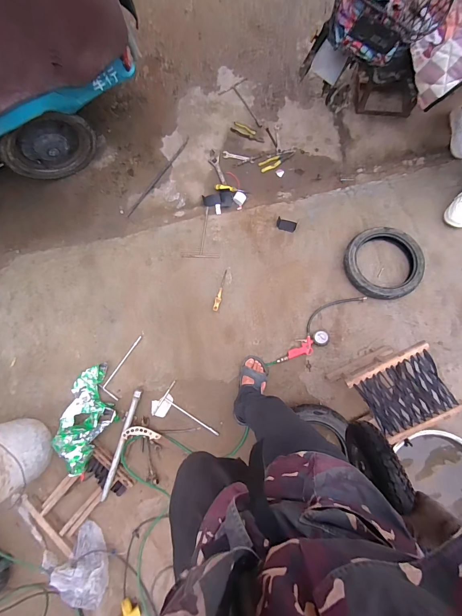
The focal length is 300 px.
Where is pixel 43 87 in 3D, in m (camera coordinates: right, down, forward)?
(-0.679, -0.800, 1.072)

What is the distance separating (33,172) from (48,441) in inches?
48.96

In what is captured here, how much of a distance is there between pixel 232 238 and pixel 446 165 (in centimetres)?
114.1

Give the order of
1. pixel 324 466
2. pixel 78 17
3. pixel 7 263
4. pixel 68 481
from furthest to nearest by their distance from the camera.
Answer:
pixel 7 263 > pixel 68 481 > pixel 78 17 > pixel 324 466

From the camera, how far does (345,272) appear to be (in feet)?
4.529

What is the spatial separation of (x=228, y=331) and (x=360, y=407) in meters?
0.653

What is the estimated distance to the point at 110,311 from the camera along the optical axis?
4.638ft

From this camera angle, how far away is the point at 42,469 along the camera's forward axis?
4.161ft

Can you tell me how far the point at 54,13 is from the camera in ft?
2.905

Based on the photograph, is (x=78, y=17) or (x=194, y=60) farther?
(x=194, y=60)

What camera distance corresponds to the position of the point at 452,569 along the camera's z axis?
0.209 metres

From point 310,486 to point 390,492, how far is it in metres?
0.205

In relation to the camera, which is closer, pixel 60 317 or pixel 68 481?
pixel 68 481

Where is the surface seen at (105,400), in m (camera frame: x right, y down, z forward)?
(-0.557, 0.409, 1.308)

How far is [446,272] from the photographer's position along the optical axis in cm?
137.9

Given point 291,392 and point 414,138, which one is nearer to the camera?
point 291,392

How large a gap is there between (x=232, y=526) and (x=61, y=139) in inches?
64.59

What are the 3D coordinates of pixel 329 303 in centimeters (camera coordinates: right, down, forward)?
(44.9, -1.9, 135.3)

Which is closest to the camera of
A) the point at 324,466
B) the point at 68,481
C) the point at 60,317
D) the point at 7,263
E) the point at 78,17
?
the point at 324,466

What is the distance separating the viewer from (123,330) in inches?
54.33

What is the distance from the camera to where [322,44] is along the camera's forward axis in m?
1.132

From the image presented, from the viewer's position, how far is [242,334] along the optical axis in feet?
4.407

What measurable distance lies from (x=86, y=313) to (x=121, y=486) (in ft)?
2.545
